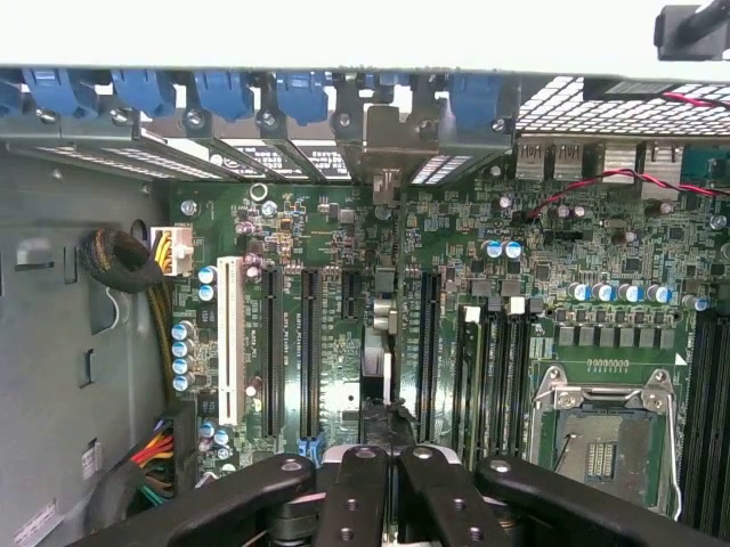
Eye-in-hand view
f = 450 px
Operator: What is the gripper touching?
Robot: A thin card seen edge-on
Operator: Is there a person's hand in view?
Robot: No, there is no person's hand in view.
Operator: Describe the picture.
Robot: Black gripper fingers reach into an open computer case with a green circuit board, expansion slots, blue clips and bundled cables.
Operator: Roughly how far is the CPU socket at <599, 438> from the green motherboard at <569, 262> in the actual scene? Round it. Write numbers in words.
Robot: ten centimetres
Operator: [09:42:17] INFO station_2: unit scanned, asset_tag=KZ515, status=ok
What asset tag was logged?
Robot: The logged asset tag is KZ515.
